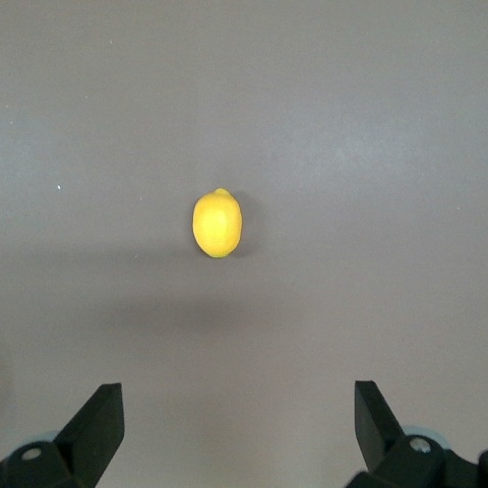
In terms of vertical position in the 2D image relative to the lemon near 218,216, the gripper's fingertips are further down.
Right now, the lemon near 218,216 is 14 inches from the gripper tips.
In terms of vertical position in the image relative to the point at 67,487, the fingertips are further up.
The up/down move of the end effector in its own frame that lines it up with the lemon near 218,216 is 2 inches up.
